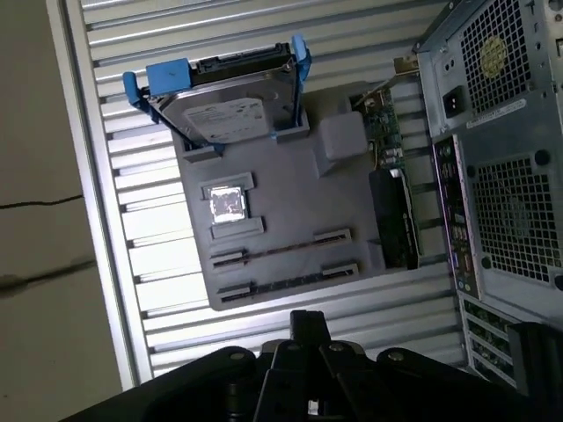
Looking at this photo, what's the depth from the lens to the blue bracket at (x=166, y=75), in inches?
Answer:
8.4 in.
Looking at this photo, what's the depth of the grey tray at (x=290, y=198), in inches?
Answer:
14.5 in.
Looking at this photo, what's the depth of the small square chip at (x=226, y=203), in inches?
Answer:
14.1 in.
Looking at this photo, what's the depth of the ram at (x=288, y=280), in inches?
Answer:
14.6 in.
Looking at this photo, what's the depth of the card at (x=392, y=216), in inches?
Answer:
12.2 in.
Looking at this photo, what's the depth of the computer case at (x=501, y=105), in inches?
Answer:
9.9 in.
